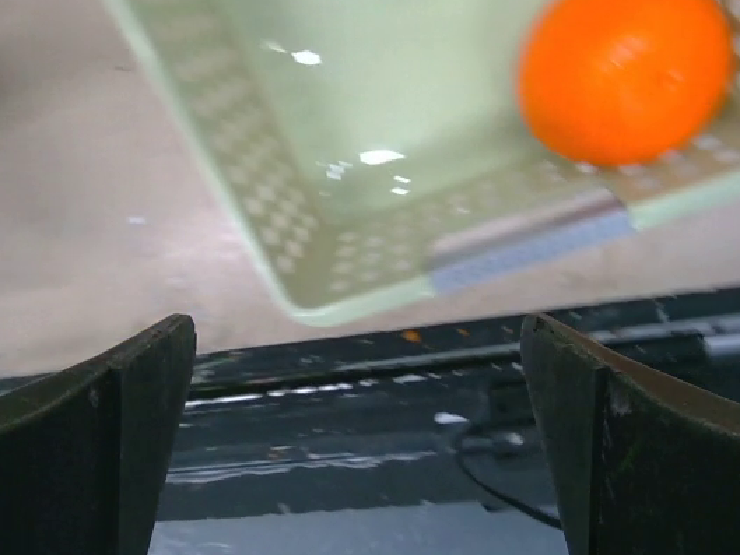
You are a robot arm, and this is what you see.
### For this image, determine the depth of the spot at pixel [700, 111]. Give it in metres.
0.200

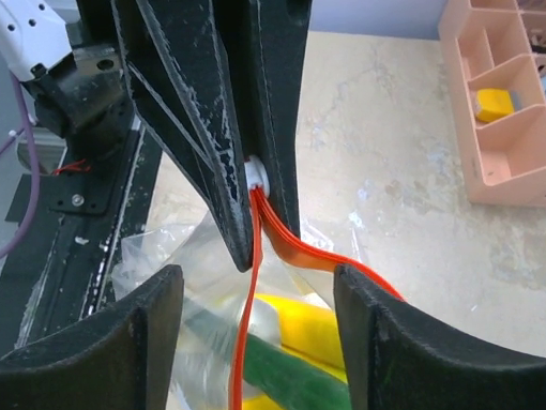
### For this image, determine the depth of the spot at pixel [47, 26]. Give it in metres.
0.389

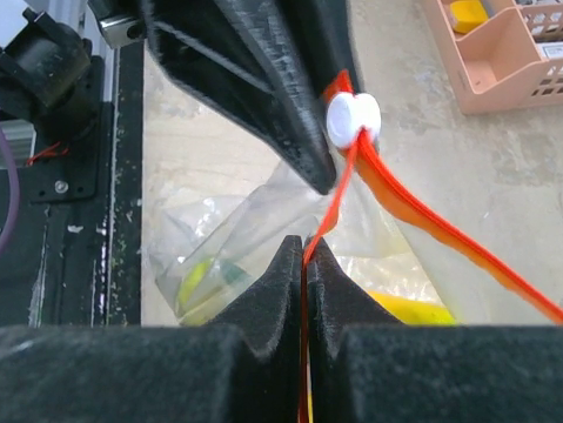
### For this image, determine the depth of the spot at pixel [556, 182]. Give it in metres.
0.518

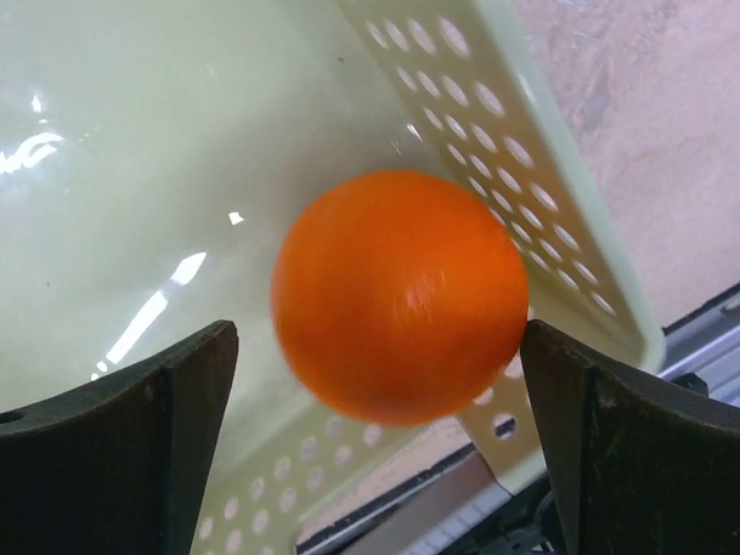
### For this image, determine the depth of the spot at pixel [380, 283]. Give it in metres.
0.122

